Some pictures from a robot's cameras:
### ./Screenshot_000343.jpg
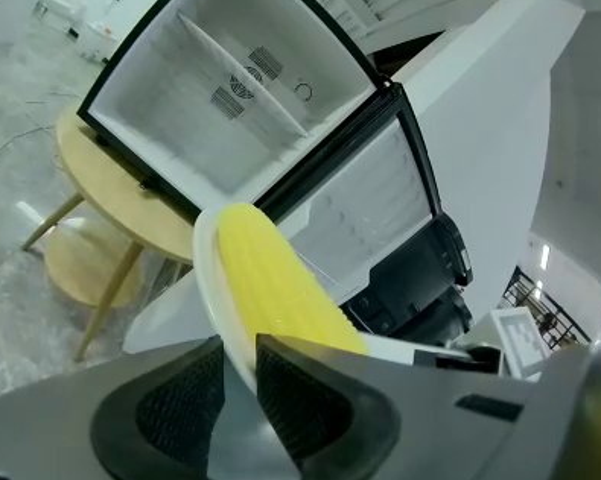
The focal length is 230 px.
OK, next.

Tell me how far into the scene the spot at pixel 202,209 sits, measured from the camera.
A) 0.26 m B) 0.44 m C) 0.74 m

B

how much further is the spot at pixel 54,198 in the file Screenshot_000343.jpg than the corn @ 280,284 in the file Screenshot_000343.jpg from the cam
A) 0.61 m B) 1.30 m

A

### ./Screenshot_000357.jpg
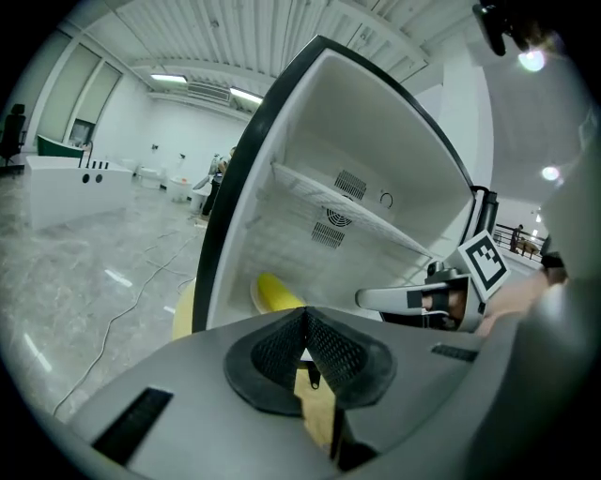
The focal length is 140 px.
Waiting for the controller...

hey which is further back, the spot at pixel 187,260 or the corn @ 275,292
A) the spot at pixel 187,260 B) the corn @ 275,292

A

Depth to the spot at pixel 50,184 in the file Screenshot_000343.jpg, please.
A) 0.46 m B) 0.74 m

B

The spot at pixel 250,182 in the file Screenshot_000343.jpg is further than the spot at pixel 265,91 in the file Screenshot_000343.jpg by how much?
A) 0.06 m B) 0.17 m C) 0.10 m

B

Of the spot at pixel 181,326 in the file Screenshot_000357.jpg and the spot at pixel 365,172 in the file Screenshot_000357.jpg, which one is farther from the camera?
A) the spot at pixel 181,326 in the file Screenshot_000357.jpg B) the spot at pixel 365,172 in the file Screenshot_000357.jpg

B

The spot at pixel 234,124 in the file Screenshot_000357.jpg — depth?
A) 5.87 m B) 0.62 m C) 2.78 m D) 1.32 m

C

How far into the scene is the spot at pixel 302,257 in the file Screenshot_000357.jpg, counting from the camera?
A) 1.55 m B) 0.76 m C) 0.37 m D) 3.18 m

C

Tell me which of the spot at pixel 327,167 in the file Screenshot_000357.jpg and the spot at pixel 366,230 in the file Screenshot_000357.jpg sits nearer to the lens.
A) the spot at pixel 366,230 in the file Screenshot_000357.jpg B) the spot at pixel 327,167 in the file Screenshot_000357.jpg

B

